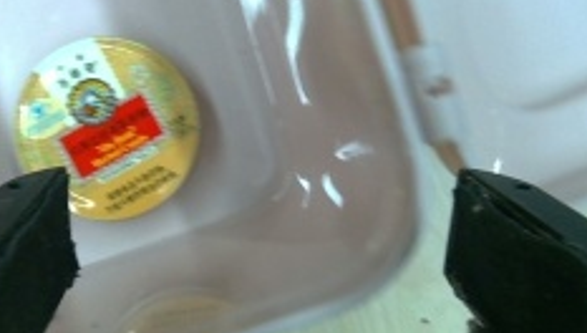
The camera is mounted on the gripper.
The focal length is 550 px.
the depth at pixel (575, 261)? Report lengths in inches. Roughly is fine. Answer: 3
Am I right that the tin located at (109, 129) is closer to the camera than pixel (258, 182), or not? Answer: yes
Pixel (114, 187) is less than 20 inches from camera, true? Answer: yes
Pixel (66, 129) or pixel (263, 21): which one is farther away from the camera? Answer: pixel (263, 21)
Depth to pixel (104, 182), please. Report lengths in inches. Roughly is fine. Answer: 8
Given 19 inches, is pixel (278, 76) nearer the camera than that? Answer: yes
